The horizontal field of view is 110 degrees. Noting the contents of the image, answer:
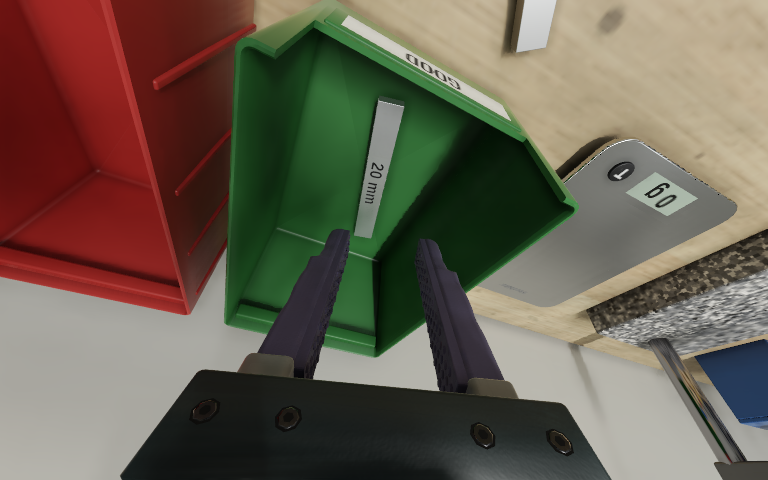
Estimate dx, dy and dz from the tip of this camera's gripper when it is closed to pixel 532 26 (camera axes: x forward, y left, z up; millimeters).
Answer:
(-5, -90, 132)

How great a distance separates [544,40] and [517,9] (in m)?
0.025

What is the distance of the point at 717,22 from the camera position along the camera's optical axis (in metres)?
0.167

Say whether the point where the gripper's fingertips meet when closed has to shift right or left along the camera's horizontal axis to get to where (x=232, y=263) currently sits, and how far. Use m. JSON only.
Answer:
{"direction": "left", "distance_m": 0.097}

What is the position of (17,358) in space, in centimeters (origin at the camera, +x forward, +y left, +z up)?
(21.6, 29.1, -9.4)

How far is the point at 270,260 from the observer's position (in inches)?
11.60

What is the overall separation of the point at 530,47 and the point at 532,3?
0.022 meters

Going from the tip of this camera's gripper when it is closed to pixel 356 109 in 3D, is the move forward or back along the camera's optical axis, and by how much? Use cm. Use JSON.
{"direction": "forward", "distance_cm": 4.7}

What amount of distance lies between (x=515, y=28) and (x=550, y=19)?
19 millimetres

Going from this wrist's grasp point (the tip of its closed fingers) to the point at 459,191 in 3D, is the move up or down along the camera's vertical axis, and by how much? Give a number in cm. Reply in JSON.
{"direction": "up", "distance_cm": 4.4}

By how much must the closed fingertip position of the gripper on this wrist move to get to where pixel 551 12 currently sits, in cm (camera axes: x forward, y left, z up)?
(-1.0, -9.8, 13.6)

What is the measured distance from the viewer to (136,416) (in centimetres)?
22.5

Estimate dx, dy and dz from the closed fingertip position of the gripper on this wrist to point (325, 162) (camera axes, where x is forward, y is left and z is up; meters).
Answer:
(0.084, 0.054, 0.076)

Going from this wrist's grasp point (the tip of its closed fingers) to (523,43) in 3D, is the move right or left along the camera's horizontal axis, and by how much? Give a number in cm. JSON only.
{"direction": "right", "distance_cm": 8.7}

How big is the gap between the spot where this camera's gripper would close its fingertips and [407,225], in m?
0.142

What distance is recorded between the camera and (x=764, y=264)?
0.278 m

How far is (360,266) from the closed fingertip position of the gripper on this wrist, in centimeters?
17.8

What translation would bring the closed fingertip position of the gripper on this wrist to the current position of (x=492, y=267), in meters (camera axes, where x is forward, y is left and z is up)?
(-0.006, -0.065, -0.012)

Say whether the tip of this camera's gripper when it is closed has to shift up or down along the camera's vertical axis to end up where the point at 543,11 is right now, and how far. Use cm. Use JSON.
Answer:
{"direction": "up", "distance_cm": 13.6}

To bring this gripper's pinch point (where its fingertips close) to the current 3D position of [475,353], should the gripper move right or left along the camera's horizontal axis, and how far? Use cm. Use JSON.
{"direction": "right", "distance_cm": 2.9}
